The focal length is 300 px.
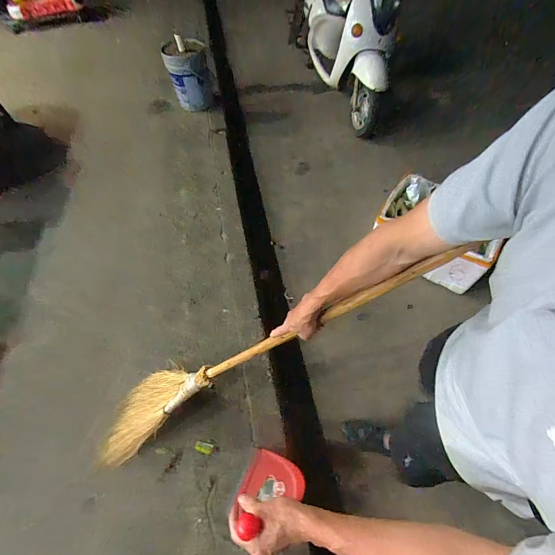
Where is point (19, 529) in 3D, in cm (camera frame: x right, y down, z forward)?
(-91.6, 89.9, 107.3)

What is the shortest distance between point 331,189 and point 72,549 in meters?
2.168

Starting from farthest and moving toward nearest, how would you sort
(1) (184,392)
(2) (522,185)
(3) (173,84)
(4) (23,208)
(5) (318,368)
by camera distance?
(3) (173,84)
(4) (23,208)
(5) (318,368)
(1) (184,392)
(2) (522,185)

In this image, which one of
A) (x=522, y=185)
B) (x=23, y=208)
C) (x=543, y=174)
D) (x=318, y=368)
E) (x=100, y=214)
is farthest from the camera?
(x=23, y=208)

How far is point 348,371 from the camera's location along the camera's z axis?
1.462m

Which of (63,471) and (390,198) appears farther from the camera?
(390,198)

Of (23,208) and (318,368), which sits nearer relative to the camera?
(318,368)

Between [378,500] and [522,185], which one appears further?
[378,500]

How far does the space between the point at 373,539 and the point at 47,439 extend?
4.601 feet

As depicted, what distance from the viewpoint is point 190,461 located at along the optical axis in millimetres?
1132

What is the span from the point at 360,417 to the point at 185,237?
135.2 centimetres

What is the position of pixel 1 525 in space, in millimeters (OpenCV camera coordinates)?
(-978, 881, 1073)

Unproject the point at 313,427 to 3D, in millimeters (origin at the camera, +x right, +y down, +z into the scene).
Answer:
(168, 688, 1335)

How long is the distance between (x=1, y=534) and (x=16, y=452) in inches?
10.12

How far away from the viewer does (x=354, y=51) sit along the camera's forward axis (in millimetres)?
1851

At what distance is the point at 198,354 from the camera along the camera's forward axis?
1.349 metres

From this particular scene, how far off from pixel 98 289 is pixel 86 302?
0.086m

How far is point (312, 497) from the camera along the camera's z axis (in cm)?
119.6

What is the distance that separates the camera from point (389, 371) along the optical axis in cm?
144.9

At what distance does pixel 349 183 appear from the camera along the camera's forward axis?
203.9 centimetres

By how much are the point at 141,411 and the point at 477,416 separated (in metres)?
1.153

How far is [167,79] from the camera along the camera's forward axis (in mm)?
2089

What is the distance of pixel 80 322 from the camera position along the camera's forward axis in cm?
138.2
